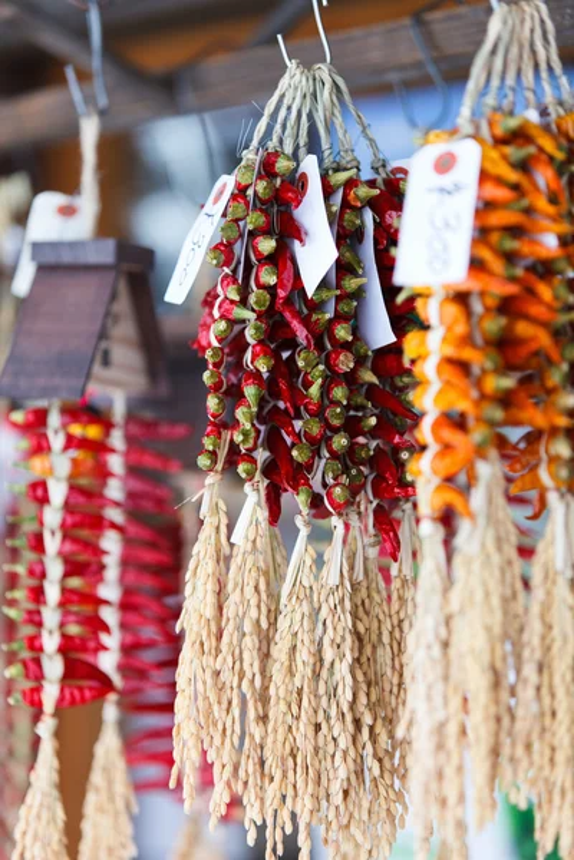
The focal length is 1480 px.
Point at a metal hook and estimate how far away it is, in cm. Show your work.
Location: (432, 76)
Opposite edges: (421, 12), (428, 126)
Apparent size = sqrt((428 - 421)^2 + (126 - 12)^2) = 114 px
Real size: about 6.6 cm
Depth = focal length * real size / apparent size = 1480 * 6.6 / 114 = 85.7 cm
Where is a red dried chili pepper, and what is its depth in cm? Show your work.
Location: (69, 671)
Opposite edges: (7, 668), (106, 675)
Apparent size = sqrt((106 - 7)^2 + (675 - 668)^2) = 99 px
Real size: about 5.9 cm
Depth = focal length * real size / apparent size = 1480 * 5.9 / 99 = 88.2 cm
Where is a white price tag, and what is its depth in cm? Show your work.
Location: (438, 214)
Opposite edges: (422, 284), (454, 141)
Apparent size = sqrt((454 - 422)^2 + (284 - 141)^2) = 147 px
Real size: about 6.3 cm
Depth = focal length * real size / apparent size = 1480 * 6.3 / 147 = 63.4 cm
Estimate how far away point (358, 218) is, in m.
0.733
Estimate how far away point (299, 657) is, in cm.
69.8
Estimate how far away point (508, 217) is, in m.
0.632
